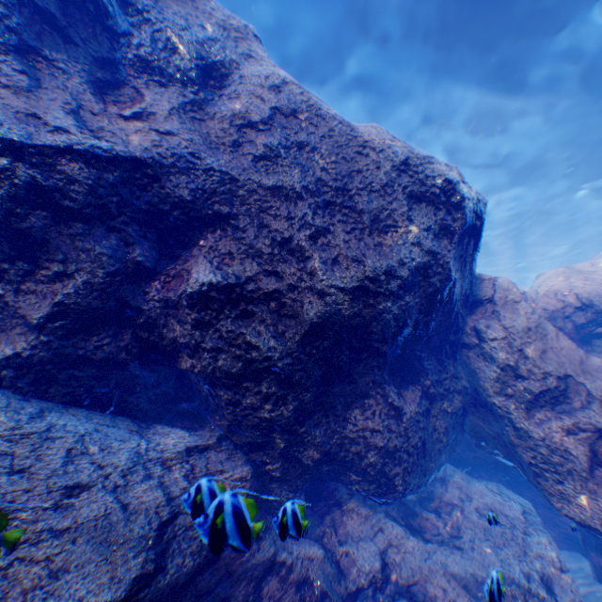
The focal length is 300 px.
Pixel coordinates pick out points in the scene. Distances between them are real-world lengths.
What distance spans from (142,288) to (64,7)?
11.1 feet

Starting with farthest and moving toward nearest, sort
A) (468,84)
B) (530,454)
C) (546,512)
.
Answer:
(468,84)
(546,512)
(530,454)

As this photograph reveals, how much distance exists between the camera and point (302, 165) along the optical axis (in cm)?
386

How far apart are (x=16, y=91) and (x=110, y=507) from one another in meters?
4.15

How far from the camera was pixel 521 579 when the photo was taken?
437 cm

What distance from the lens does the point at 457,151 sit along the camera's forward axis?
1222 centimetres

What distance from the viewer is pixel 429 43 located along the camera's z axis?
27.1ft

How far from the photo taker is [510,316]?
497 centimetres

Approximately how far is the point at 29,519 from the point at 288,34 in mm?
10700

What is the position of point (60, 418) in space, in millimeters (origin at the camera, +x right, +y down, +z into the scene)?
(-2515, 1226, 3150)

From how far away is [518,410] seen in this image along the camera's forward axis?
4688 mm

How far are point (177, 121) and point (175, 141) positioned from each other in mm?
433

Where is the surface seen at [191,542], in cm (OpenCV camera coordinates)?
(-113, 248, 310)

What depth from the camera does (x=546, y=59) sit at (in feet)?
28.4

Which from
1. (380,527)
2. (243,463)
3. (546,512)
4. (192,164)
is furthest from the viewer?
(546,512)

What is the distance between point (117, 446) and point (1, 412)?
1085 millimetres

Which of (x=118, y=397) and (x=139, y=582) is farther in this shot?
(x=118, y=397)

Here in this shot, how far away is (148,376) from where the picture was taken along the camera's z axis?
13.4ft

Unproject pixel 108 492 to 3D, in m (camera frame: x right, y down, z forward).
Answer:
(-1.86, 1.85, 2.91)

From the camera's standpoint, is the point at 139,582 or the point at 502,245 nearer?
the point at 139,582

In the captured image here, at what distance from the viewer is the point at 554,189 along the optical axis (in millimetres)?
14633

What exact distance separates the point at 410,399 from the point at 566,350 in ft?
8.29

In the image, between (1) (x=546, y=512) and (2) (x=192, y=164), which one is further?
(1) (x=546, y=512)
